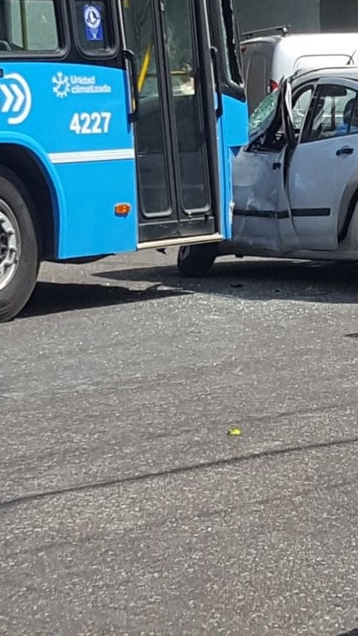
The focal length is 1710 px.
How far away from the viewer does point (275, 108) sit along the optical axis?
12907 mm

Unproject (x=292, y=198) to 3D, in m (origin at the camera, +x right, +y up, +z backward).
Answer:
(0.84, 0.88, -12.56)

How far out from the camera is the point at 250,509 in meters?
6.03

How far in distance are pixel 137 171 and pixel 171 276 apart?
7.42 ft

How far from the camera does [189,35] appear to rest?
39.3 ft

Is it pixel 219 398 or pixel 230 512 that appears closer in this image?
pixel 230 512

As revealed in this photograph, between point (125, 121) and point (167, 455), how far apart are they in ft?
16.2

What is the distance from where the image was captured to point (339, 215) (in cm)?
1212

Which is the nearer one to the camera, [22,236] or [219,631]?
[219,631]

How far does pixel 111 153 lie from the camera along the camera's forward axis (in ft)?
37.4

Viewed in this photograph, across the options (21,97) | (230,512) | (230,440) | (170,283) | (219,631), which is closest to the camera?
(219,631)

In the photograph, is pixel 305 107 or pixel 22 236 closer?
pixel 22 236

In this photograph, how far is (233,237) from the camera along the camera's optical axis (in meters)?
13.2

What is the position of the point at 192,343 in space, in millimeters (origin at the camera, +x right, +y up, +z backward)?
(79, -147, -9849)

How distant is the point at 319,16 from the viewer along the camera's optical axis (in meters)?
23.5

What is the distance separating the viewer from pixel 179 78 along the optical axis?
11940mm

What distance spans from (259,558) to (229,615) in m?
0.55

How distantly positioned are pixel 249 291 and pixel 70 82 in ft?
7.32

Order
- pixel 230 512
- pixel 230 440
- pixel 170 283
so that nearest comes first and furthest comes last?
pixel 230 512 → pixel 230 440 → pixel 170 283

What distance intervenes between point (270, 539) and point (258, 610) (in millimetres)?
717

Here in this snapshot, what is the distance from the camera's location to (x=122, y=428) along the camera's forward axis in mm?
7467

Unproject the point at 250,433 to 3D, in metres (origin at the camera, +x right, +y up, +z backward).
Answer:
(0.30, -0.49, -7.29)

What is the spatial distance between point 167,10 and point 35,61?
1393 millimetres
